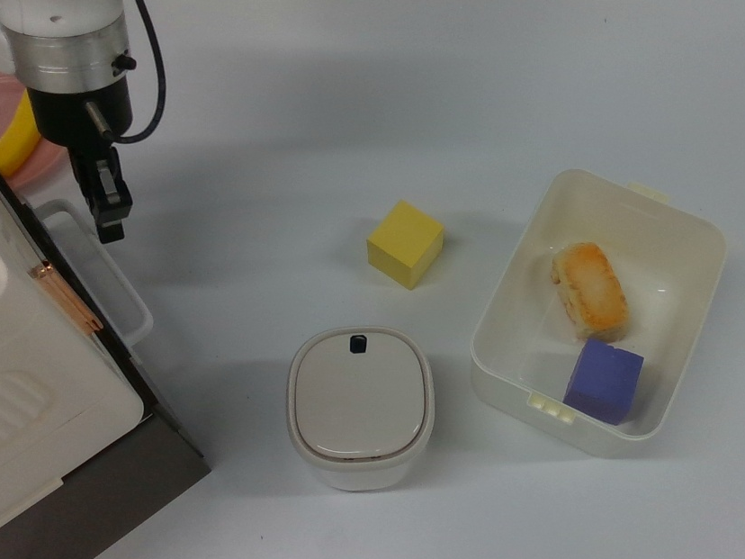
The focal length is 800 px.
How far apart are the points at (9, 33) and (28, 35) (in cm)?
1.7
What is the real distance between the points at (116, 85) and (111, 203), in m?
0.10
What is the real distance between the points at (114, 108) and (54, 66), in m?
0.06
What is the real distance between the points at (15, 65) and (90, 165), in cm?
9.4
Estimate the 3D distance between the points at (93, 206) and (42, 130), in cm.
8.9
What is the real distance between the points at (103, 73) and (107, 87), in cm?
3.3
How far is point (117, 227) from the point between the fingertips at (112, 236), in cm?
2.6
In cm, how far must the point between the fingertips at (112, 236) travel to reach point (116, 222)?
3.0
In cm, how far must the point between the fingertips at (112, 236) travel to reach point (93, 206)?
5.6
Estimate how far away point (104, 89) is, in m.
0.63
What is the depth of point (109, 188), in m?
0.66
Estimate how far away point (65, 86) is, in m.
0.59
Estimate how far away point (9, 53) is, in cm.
58.5
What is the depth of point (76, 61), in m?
0.58
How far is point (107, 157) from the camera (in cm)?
65.1
